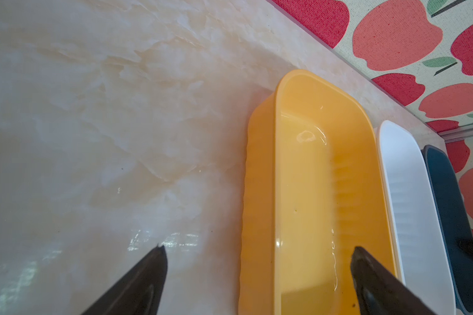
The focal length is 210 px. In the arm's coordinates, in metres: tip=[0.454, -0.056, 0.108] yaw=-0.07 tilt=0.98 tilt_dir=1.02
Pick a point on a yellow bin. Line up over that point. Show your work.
Yellow bin: at (316, 211)
Where the gripper would land: (187, 241)
Gap right in the image ≈ 0.154 m
Gap up in the image ≈ 0.024 m
Image right, in the arm's axes = (cos(yaw), sin(yaw)) = (cos(-0.07), sin(-0.07)) = (0.998, -0.070)
Image up, in the arm's axes = (-sin(yaw), cos(yaw)) = (0.070, 0.998)
Move = gap right × image right + gap up × image up = 0.154 × (0.998, -0.070) + 0.024 × (0.070, 0.998) = (0.155, 0.013) m
Target = tip + move = (0.454, -0.056) + (0.155, 0.013) = (0.609, -0.043) m
Distance to move = √(0.155² + 0.013²) = 0.156 m
Lined up to begin with (within 0.02 m)? 0.156 ≥ 0.02, so no
